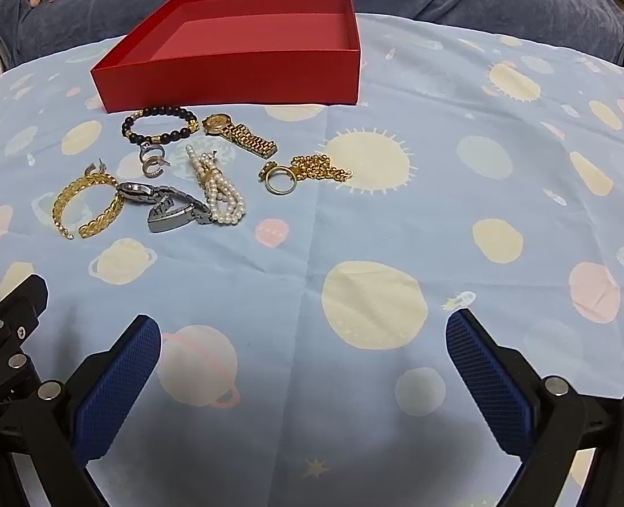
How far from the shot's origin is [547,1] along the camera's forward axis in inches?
24.82

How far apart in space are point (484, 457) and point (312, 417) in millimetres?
84

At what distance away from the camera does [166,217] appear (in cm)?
19.7

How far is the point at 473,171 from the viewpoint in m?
0.229

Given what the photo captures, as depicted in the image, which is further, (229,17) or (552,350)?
(229,17)

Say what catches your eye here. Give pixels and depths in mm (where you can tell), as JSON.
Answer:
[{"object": "gold cuff", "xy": [88, 204], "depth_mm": 215}, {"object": "table", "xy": [527, 183], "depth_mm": 223}, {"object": "silver watch", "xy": [165, 203], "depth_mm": 212}, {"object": "dark bead bracelet", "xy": [160, 124]}, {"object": "gold watch", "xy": [239, 134], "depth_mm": 243}, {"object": "pearl bracelet", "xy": [219, 189]}]

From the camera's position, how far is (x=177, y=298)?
178mm

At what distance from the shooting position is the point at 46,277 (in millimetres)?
181

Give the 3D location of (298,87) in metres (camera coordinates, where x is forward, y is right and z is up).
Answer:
(0.259, -0.010, 0.133)

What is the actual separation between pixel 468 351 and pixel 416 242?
106 millimetres

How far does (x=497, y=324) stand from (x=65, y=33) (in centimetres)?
124.3

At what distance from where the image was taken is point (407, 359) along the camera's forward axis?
6.28 inches

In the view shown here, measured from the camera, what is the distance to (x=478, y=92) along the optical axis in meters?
0.283

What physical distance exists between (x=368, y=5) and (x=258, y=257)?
81.9cm

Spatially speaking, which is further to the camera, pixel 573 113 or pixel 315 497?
pixel 573 113

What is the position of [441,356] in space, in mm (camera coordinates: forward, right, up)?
(160, 63, -52)

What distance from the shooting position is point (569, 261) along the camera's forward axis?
0.607ft

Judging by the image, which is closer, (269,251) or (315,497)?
(315,497)
